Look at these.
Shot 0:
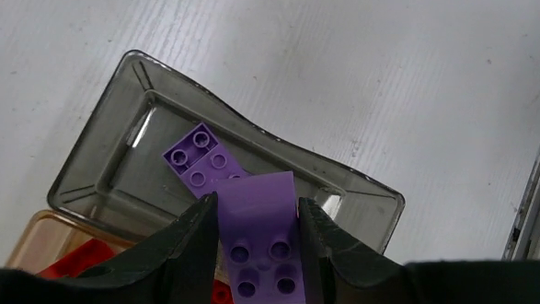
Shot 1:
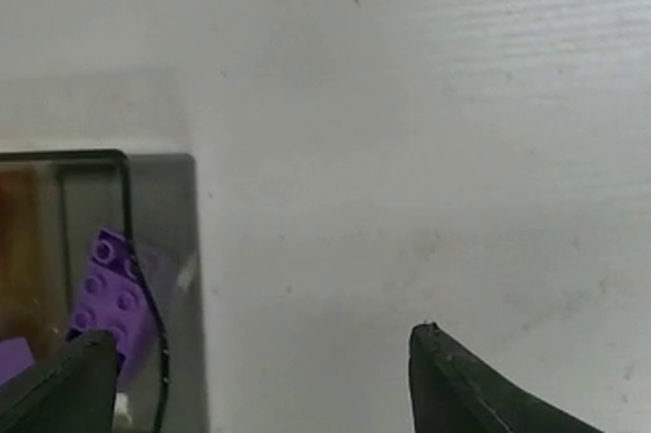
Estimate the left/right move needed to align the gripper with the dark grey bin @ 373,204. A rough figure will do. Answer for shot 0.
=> 3 inches to the right
